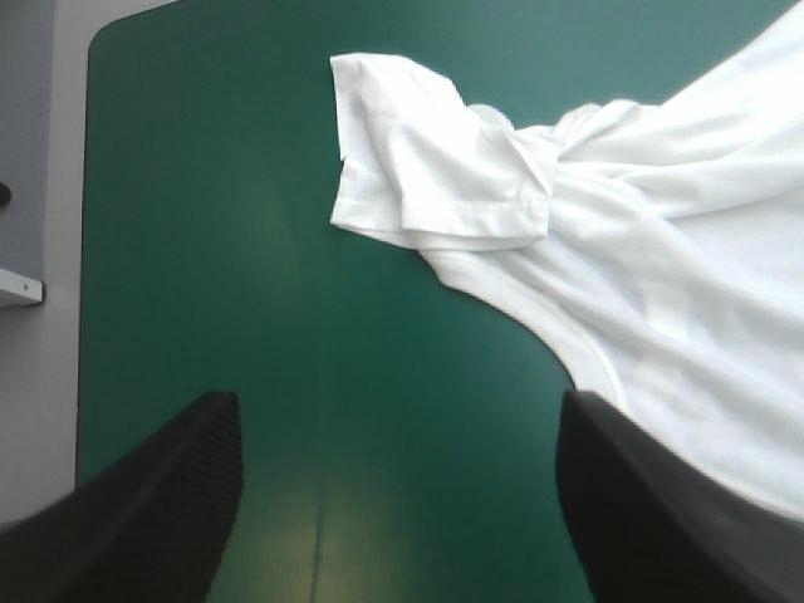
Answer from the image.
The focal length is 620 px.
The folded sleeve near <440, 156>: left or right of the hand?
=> Confirmed: right.
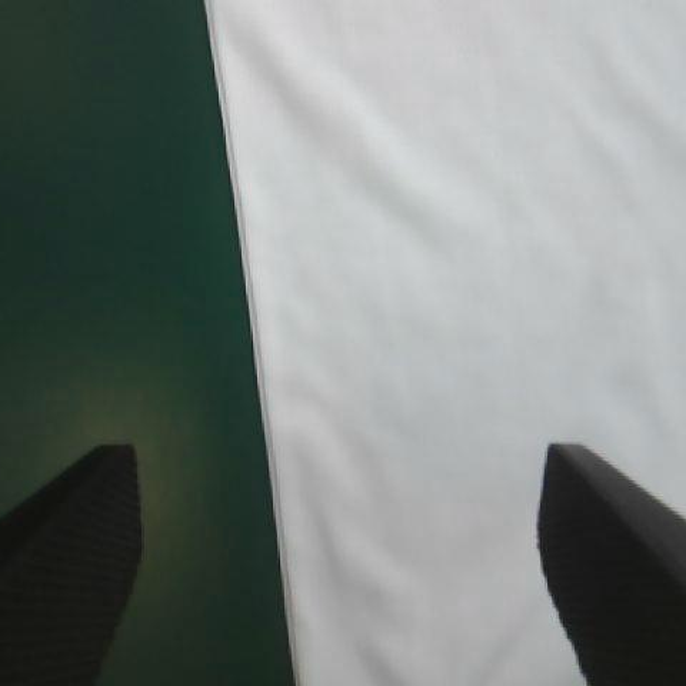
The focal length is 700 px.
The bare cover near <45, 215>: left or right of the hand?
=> Confirmed: left.
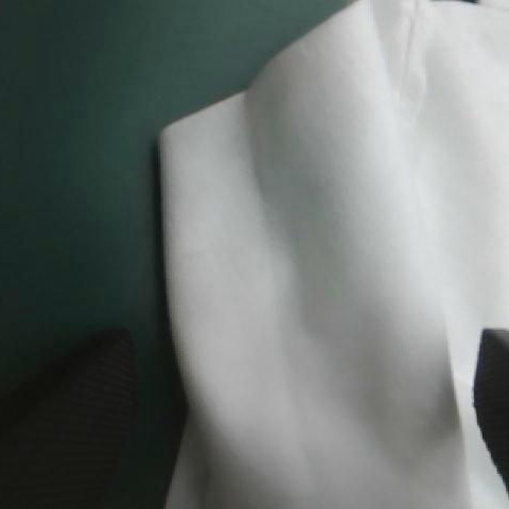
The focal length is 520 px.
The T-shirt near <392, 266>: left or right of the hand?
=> Confirmed: right.
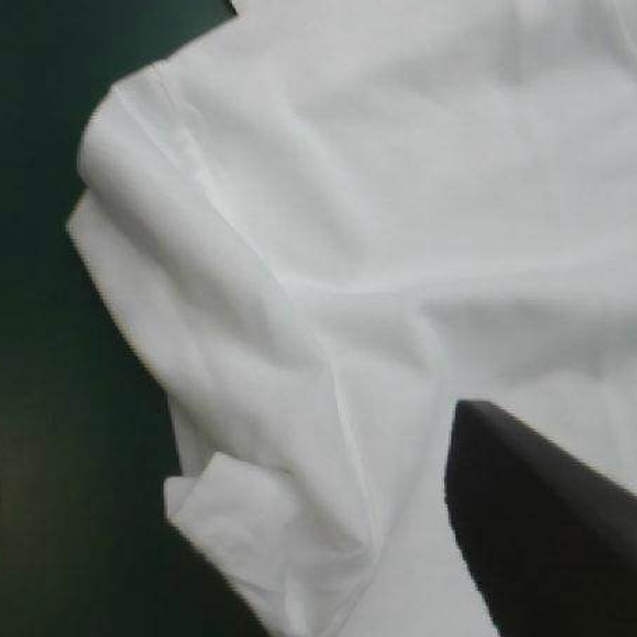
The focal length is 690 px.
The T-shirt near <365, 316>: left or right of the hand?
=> Confirmed: right.
